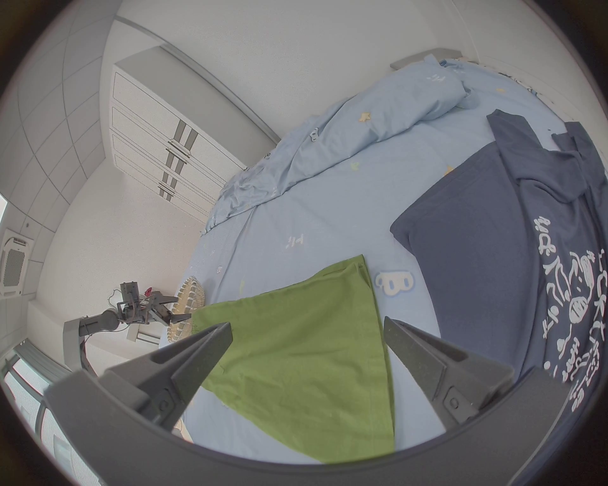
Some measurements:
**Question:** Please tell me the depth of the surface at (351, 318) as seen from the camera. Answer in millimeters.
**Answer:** 194 millimeters.

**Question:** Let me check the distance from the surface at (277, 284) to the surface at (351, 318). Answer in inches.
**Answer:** 7.2 inches.

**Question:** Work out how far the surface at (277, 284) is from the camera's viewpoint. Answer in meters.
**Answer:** 0.337 meters.

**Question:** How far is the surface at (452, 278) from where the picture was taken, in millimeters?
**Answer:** 141 millimeters.

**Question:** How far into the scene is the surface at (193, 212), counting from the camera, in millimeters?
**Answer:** 2044 millimeters.

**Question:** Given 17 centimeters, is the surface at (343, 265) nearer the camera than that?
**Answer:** No.

